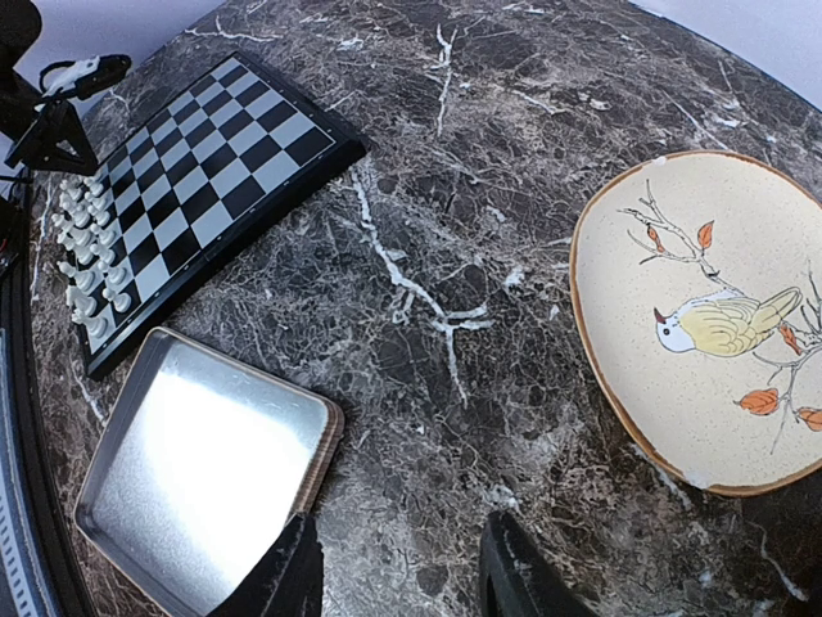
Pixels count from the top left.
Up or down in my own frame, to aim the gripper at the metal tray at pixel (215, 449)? Down
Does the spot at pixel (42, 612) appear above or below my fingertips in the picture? Below
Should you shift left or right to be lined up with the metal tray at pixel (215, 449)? Left
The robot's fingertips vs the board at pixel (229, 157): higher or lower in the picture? Lower
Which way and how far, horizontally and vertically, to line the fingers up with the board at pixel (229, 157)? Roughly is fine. 6 inches left and 2 inches up
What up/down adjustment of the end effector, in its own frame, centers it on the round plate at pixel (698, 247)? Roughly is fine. 1 inch up
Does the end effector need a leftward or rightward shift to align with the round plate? Right
